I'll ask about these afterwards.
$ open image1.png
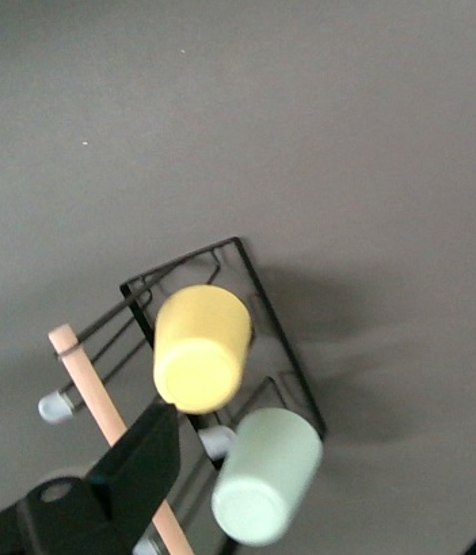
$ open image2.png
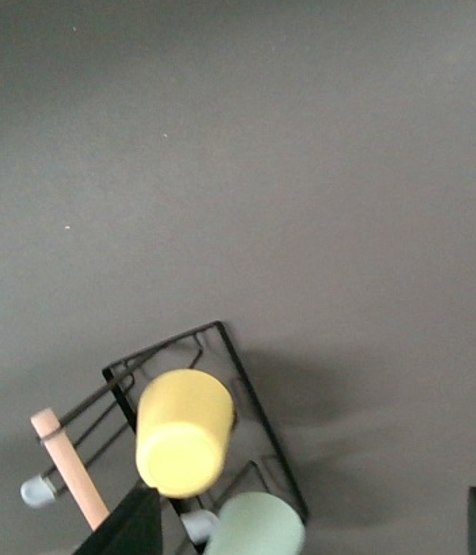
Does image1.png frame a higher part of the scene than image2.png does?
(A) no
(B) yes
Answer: A
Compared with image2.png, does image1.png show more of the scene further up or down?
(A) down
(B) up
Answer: A
